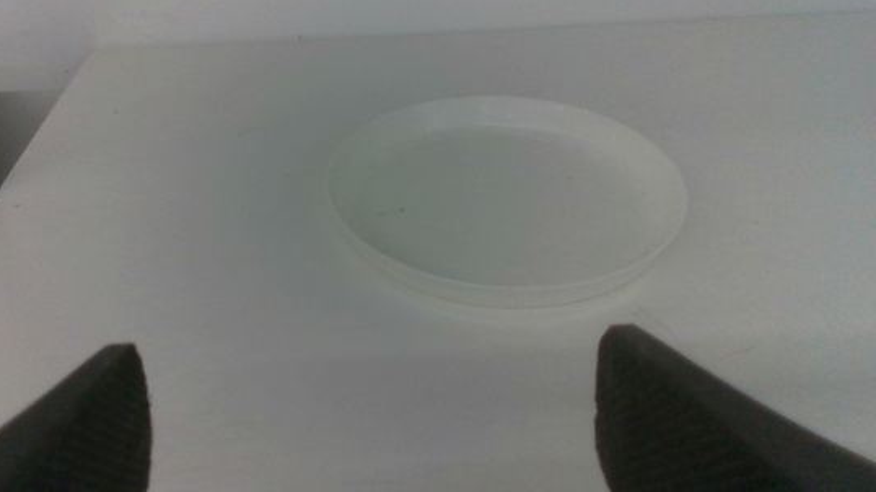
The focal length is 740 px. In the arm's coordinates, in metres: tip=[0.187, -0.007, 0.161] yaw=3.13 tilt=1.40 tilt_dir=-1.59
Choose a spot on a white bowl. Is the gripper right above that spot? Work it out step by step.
White bowl: at (505, 199)
Spot straight below the gripper: below the image
Offset right in the image ≈ 0.079 m
Offset up in the image ≈ 0.259 m
Image right, in the arm's axes = (cos(yaw), sin(yaw)) = (cos(3.13), sin(3.13)) = (-1.000, 0.012)
Image up, in the arm's axes = (-sin(yaw), cos(yaw)) = (-0.012, -1.000)
Move = offset right × image right + offset up × image up = 0.079 × (-1.000, 0.012) + 0.259 × (-0.012, -1.000) = (-0.082, -0.258) m
Goal = tip + move = (0.187, -0.007) + (-0.082, -0.258) = (0.105, -0.265) m
Length of the move = √((-0.082)² + (-0.258)²) = 0.271 m
Lined up (within 0.02 m)? 0.271 ≥ 0.02, so no
